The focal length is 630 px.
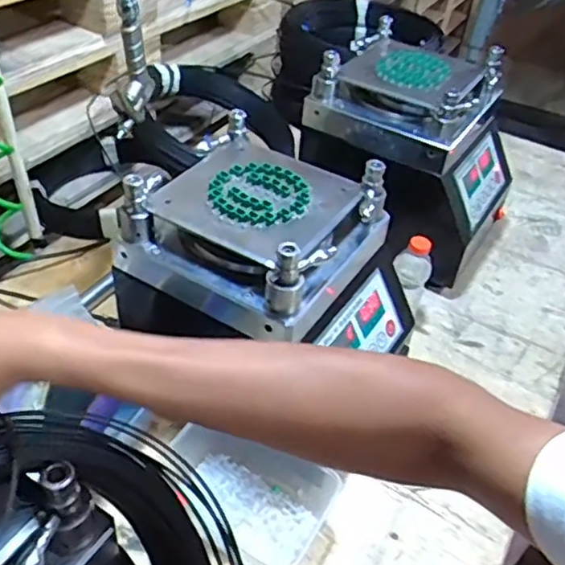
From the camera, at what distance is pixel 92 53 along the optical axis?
3.404 ft

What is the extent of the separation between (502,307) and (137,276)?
1.901 feet

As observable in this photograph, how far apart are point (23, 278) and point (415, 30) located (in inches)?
32.92

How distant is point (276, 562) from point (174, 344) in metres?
0.371

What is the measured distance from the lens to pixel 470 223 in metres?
0.912

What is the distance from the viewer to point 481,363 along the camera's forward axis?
886 millimetres

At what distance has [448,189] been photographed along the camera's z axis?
0.872 meters

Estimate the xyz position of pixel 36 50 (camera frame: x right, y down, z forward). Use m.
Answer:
(-0.382, -0.361, 0.975)

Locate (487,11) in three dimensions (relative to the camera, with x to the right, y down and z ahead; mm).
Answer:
(650, -860, 2023)

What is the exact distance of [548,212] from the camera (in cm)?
117.8

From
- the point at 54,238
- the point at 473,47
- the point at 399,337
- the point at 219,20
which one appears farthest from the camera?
the point at 473,47

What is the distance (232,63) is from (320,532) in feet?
3.497

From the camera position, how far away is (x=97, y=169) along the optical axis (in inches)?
45.46

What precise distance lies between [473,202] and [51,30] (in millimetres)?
718

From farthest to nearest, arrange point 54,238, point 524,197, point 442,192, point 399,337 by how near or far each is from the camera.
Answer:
point 524,197, point 54,238, point 442,192, point 399,337

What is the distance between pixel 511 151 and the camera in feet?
4.393

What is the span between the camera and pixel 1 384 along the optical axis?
0.338 metres

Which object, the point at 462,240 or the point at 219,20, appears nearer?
the point at 462,240

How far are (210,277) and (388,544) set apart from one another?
1.121 feet

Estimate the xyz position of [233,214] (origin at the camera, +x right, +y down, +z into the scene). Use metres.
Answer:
(-0.048, -0.066, 0.613)

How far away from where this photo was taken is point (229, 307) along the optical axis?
0.601 m

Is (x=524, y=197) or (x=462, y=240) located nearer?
(x=462, y=240)

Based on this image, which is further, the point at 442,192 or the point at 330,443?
the point at 442,192
